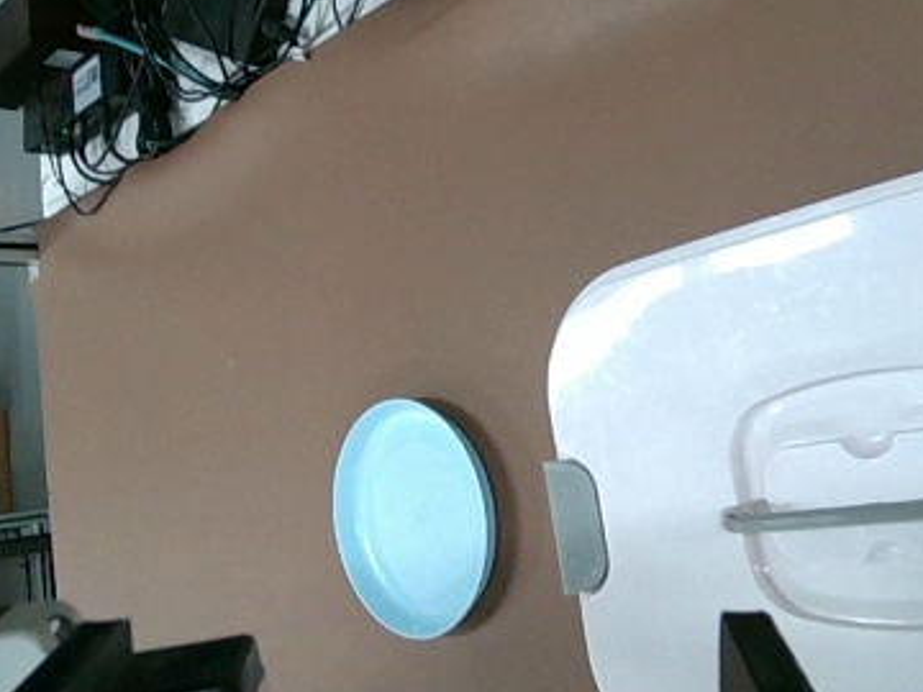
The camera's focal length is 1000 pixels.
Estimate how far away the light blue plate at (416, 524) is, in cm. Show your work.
True span ≈ 18.0 cm
Opposite edges: (414, 401), (414, 636)
Apparent span = 636 - 401 = 235 px
Depth = focal length * true span / apparent span = 1000 * 18.0 / 235 = 76.6 cm
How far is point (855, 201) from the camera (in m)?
0.393
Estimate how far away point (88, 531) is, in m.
1.187
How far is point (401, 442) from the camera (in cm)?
78.2
